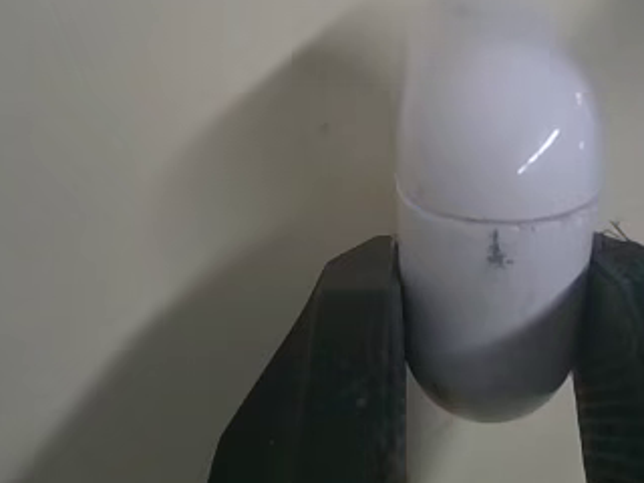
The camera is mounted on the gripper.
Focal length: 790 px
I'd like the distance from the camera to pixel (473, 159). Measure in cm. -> Approximately 7 centimeters.
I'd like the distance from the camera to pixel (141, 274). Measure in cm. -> Approximately 10 centimeters.
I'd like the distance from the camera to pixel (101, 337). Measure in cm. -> Approximately 10 centimeters.
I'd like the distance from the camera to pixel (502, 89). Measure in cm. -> Approximately 7 centimeters.
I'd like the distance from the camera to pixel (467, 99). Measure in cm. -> Approximately 7 centimeters.
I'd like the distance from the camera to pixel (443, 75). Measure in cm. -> Approximately 7 centimeters.
